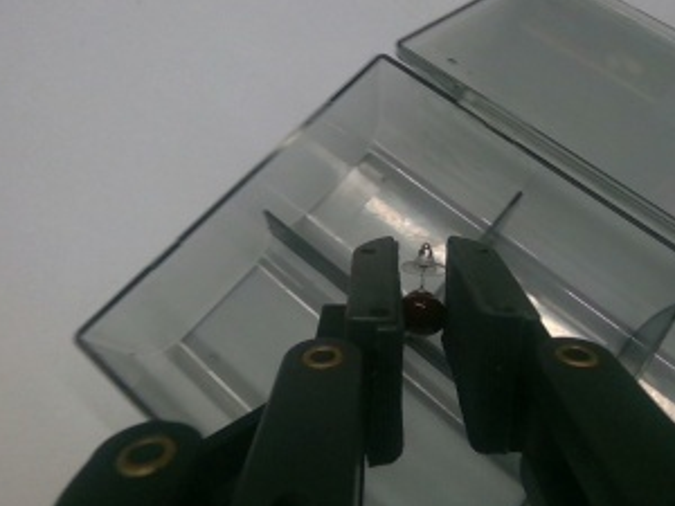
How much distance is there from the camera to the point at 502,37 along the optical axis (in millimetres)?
211

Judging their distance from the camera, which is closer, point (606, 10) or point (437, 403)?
point (437, 403)

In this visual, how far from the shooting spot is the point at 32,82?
22.0cm

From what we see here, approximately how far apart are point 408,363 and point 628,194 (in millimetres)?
106

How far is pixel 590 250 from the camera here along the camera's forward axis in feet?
0.534

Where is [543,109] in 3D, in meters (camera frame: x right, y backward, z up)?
(0.085, -0.195, 0.059)

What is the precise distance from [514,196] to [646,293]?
0.055m

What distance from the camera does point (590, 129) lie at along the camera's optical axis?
190 mm

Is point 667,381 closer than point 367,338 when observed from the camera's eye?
No

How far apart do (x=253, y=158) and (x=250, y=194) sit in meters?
0.056

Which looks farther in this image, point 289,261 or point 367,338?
point 289,261

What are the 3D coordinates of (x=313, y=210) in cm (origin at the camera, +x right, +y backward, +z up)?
(-0.8, -18.4, 1.6)

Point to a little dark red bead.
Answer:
[421,313]

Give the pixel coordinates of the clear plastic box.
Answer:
[232,304]

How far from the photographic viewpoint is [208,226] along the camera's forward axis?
0.139 m

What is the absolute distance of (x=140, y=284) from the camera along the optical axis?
0.436ft

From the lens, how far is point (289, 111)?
204 millimetres

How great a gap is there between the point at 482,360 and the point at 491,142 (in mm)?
97

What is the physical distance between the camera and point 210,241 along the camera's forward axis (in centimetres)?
14.6
